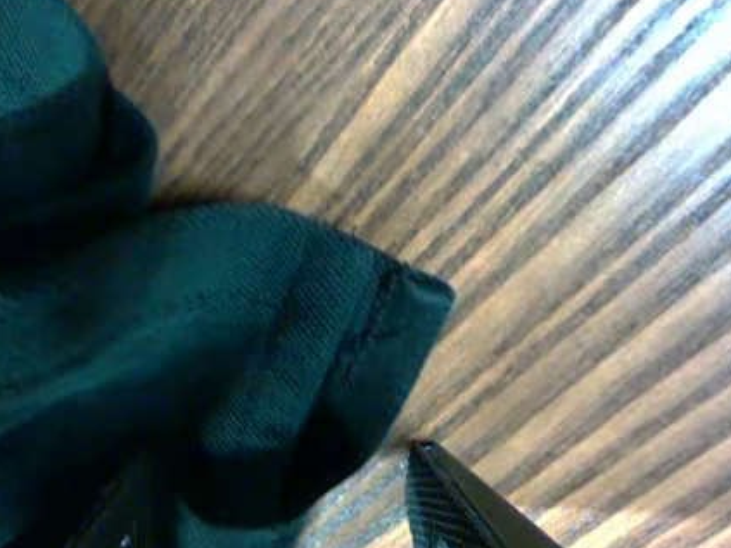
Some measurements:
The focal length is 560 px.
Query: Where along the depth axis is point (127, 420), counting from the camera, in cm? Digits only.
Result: 8.6
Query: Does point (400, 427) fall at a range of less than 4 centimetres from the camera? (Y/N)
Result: N
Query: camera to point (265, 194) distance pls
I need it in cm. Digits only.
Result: 8.1
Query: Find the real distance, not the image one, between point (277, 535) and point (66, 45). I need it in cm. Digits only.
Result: 8.8
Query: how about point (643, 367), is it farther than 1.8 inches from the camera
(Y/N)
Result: Y
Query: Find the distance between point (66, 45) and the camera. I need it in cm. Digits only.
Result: 6.9
